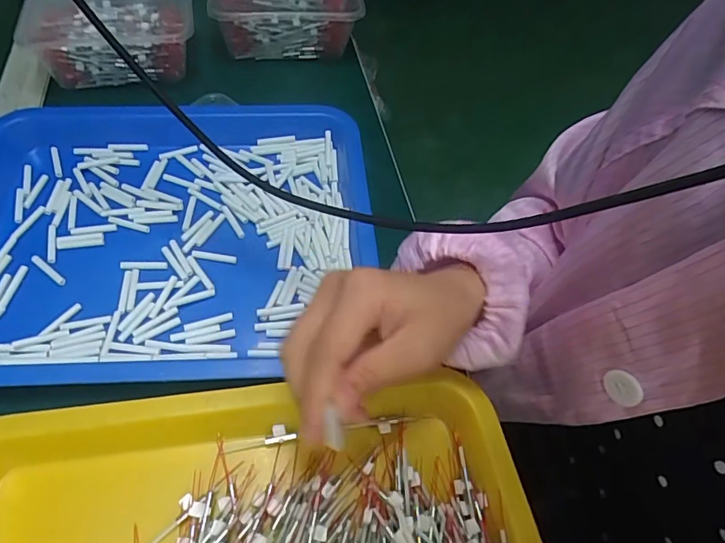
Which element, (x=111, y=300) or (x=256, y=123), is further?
(x=256, y=123)

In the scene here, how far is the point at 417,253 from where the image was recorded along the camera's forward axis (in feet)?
1.065

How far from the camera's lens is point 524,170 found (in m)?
1.706

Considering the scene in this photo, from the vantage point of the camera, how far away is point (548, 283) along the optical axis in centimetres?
32.2

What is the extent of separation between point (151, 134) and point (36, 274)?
0.164 m

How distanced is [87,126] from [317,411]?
0.365 meters

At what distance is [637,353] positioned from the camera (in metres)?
0.262

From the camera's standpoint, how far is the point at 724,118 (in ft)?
0.724

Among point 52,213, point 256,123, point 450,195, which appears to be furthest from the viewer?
point 450,195

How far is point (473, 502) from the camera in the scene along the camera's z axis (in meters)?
0.295

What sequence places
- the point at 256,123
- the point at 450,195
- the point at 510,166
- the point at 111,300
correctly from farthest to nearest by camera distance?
1. the point at 510,166
2. the point at 450,195
3. the point at 256,123
4. the point at 111,300

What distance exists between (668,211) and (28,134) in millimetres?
485

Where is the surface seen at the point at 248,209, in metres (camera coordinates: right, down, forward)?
(-0.099, -0.053, 0.402)

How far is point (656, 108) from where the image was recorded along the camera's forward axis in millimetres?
266

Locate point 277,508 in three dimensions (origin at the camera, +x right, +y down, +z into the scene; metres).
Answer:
(-0.052, 0.140, 0.282)

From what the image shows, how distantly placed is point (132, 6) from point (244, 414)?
18.07 inches

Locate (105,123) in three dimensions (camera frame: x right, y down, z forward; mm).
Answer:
(-238, -137, 417)

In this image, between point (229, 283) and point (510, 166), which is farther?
point (510, 166)

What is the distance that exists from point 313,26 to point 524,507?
484 millimetres

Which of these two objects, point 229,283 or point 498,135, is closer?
point 229,283

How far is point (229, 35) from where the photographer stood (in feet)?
1.829

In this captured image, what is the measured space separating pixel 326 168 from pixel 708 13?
280 millimetres

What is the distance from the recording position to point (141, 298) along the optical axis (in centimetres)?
35.2
